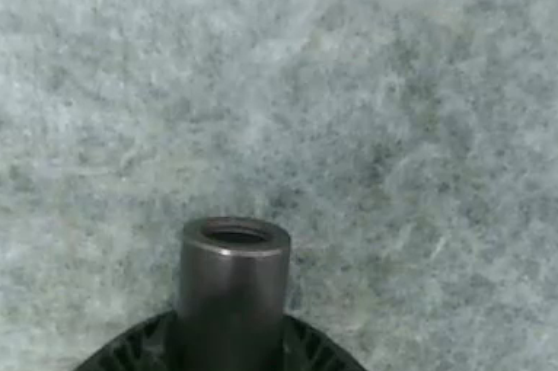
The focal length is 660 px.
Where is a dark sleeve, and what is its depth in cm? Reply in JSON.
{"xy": [233, 300], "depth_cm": 11.4}
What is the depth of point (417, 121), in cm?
13.2
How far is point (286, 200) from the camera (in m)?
0.133
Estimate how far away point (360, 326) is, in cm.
13.9
